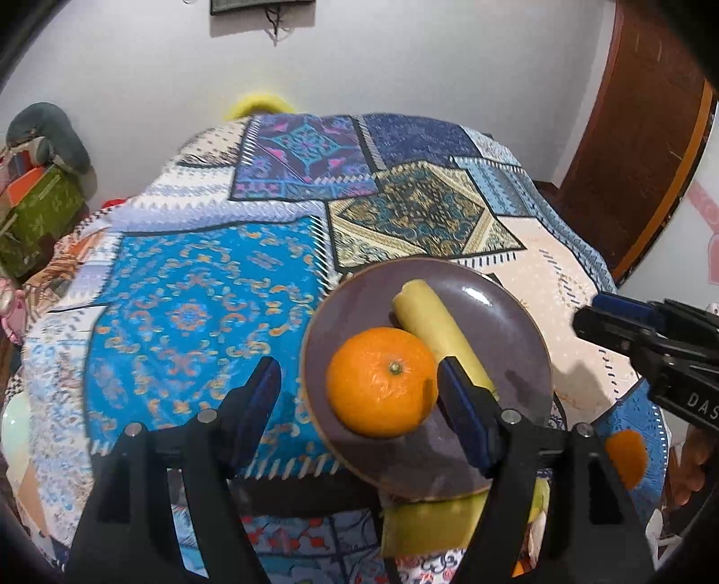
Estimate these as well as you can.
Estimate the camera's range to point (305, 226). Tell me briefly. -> Roughly 11.3 inches.
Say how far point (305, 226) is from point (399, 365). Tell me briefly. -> About 7.8 inches.
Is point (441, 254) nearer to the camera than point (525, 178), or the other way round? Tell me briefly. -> That would be point (441, 254).
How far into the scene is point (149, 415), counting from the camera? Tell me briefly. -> Close to 5.4 inches.
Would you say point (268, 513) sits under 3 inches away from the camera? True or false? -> False
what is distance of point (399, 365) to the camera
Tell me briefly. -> It's roughly 5.5 inches from the lens.
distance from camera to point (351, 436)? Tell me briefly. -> 6.0 inches or so.
